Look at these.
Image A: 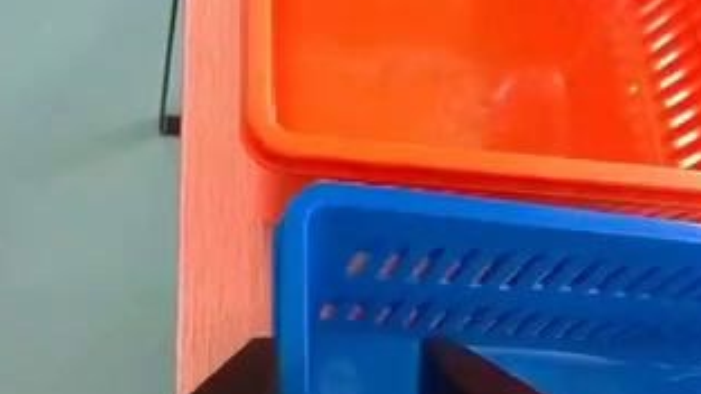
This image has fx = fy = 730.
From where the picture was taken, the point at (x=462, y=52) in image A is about 24 cm away.
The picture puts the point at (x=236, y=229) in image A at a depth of 19 cm.
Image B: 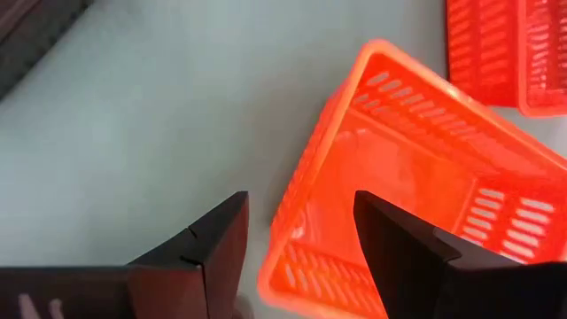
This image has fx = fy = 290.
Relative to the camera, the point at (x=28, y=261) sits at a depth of 14 cm.
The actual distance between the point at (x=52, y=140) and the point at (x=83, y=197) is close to 3 cm.
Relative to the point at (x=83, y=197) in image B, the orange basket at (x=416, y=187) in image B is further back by 5 cm.
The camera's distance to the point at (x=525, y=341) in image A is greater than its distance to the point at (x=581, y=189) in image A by 3 cm.
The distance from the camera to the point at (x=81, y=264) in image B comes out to 15 cm.
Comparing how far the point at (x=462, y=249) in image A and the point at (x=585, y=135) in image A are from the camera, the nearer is the point at (x=462, y=249) in image A.
